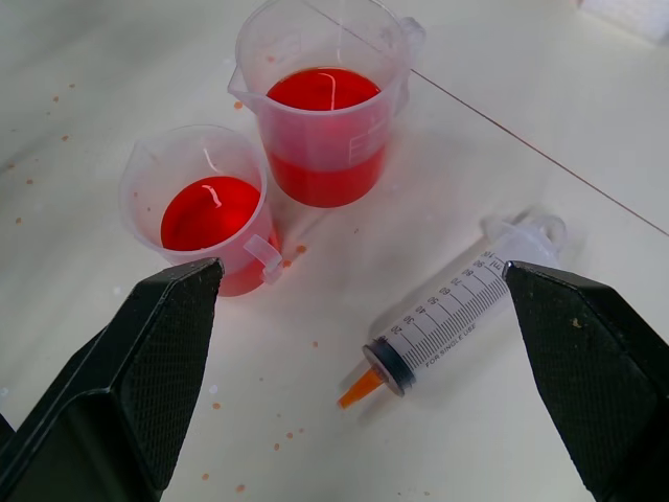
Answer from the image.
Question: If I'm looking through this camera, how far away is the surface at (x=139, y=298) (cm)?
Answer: 7.1

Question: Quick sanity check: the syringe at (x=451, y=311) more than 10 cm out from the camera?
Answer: yes

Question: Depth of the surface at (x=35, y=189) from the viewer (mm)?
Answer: 324

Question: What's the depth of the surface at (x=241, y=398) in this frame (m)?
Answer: 0.260

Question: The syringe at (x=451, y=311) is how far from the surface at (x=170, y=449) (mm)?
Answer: 202

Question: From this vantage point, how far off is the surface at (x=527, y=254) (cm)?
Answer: 28.0

